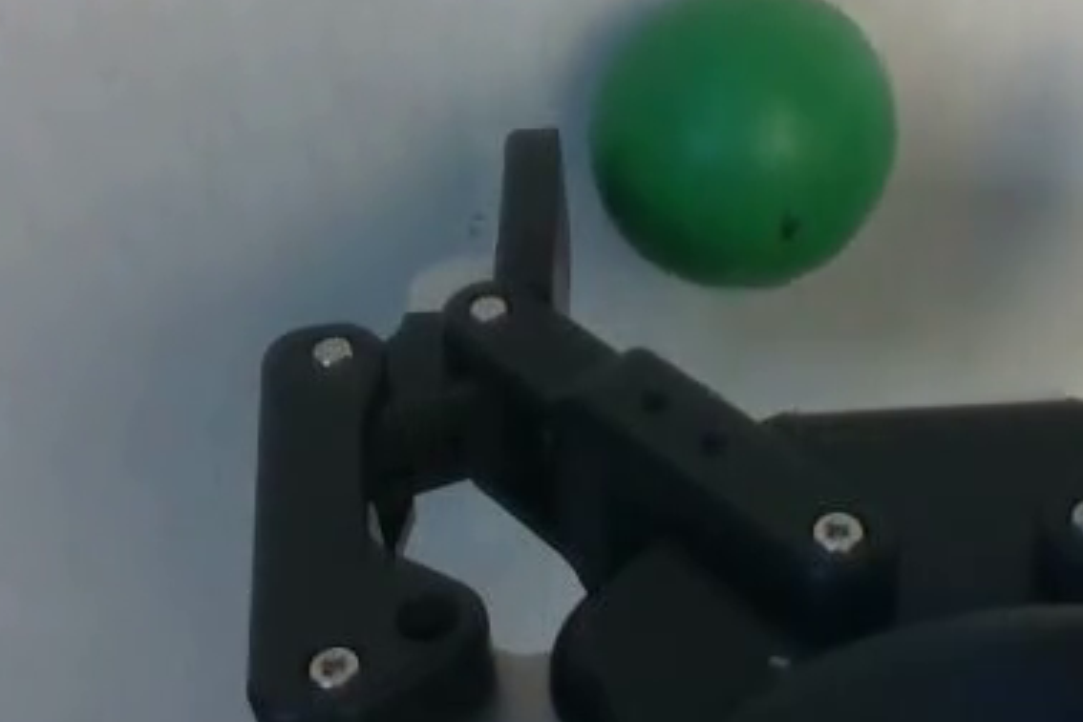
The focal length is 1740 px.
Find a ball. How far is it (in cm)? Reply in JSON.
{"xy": [743, 127], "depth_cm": 23.5}
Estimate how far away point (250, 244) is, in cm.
28.6
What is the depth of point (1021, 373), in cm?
30.9
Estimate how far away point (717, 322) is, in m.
0.30
